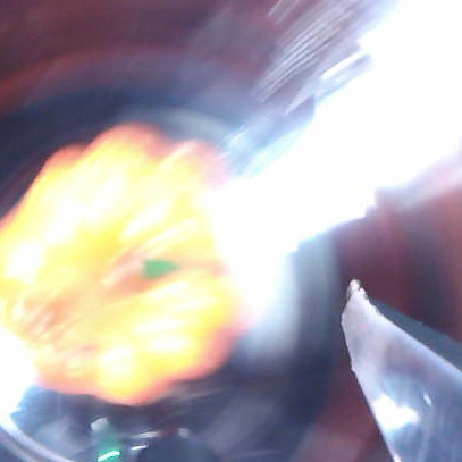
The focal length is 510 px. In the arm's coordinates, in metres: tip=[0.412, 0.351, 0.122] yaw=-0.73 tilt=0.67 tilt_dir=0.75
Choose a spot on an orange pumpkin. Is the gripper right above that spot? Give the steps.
Orange pumpkin: at (117, 278)
Where the gripper would land: (164, 303)
Error right in the picture ≈ -0.013 m
Error up in the picture ≈ 0.006 m
Picture right, in the arm's axes = (cos(yaw), sin(yaw)) = (cos(-0.73), sin(-0.73)) = (0.745, -0.667)
Picture up, in the arm's axes = (-sin(yaw), cos(yaw)) = (0.667, 0.745)
Move = error right × picture right + error up × picture up = -0.013 × (0.745, -0.667) + 0.006 × (0.667, 0.745) = (-0.006, 0.013) m
New position = tip + move = (0.412, 0.351) + (-0.006, 0.013) = (0.406, 0.364) m
Distance to move = √((-0.006)² + 0.013²) = 0.014 m
Lined up (within 0.02 m)? 0.014 < 0.02, so yes
